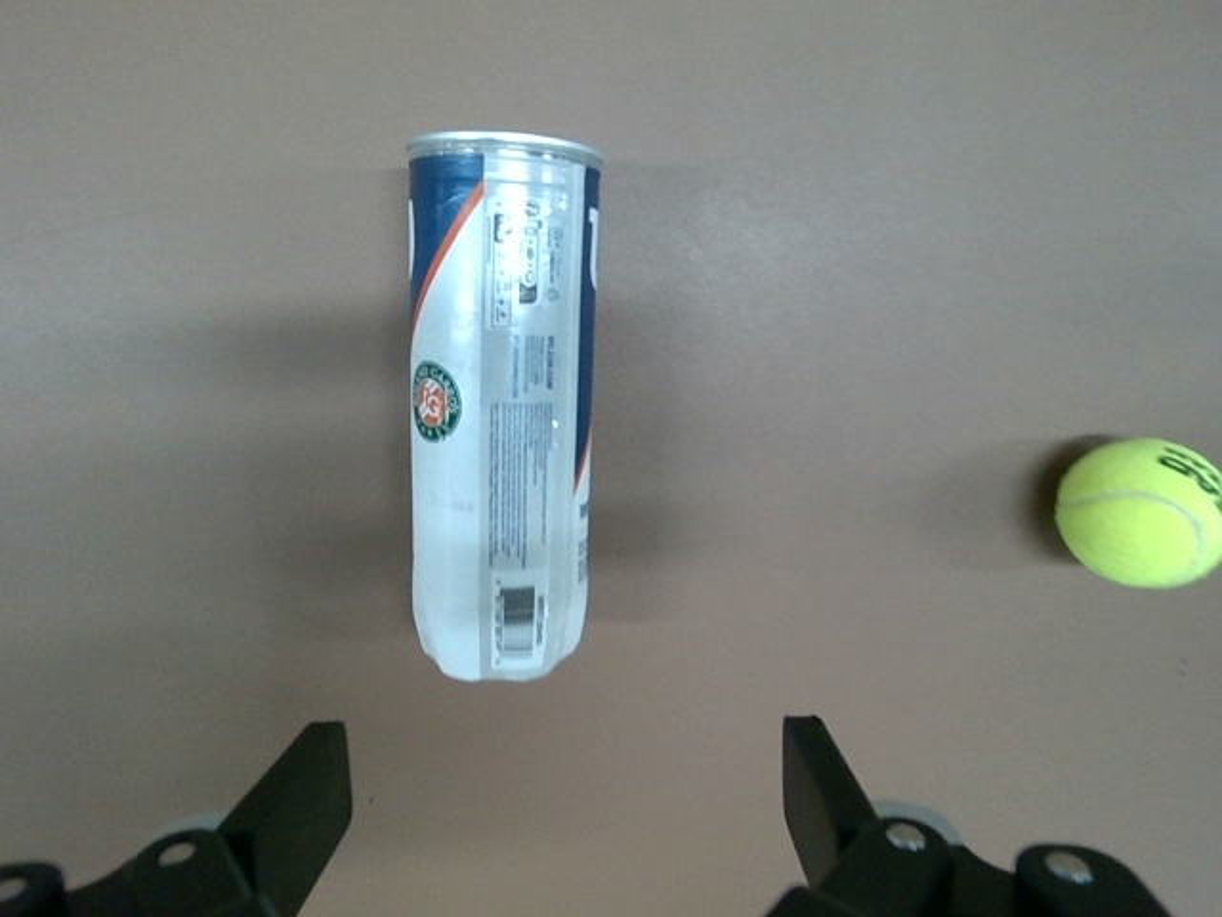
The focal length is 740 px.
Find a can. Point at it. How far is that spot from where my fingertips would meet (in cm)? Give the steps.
Where the fingertips would meet: pixel (566, 730), depth ≈ 16.4 cm
Can: pixel (499, 400), depth ≈ 27.3 cm
Forward = object depth - fingertip depth = 27.3 - 16.4 = 10.9 cm
Right of the fingertips ≈ -3.2 cm
Down from the fingertips ≈ -8.2 cm
Straight-line distance = √(forward² + right² + down²) = √(10.9² + (-3.2)² + (-8.2)²) = 14.0 cm
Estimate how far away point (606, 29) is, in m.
0.312
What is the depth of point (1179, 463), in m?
0.310
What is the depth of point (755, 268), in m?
0.335
